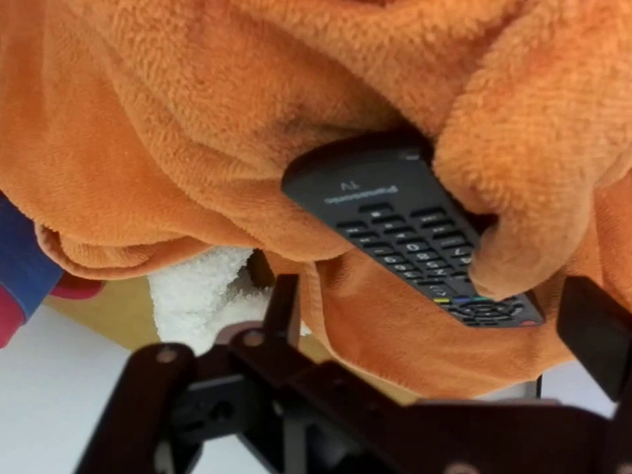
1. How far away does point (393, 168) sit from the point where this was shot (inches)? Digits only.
5.4
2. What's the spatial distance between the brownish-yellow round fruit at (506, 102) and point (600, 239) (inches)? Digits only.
not in this picture
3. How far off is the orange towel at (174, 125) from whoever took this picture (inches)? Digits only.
6.3
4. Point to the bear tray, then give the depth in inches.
can't see any bear tray
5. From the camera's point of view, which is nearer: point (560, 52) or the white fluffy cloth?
point (560, 52)
